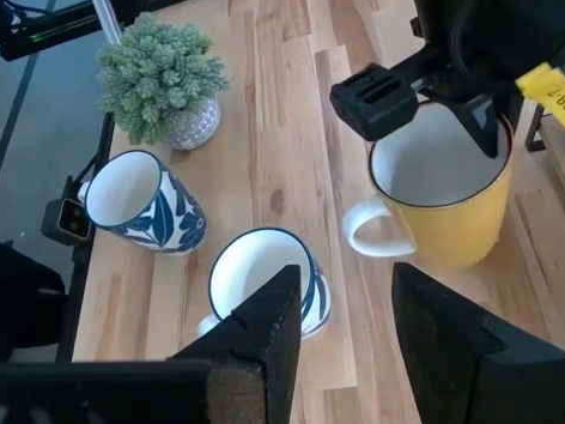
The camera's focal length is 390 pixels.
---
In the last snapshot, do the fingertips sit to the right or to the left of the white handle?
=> left
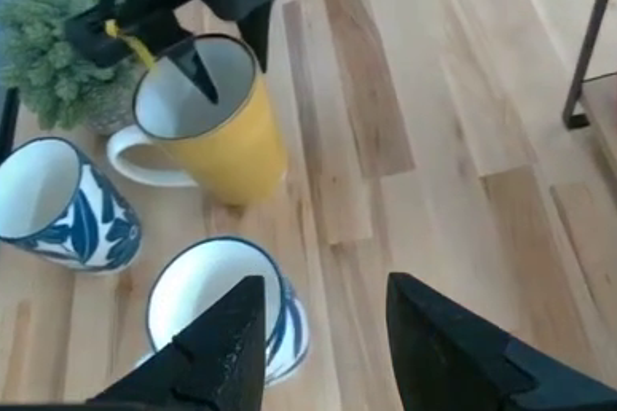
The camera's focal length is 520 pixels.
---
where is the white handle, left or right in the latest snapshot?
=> left
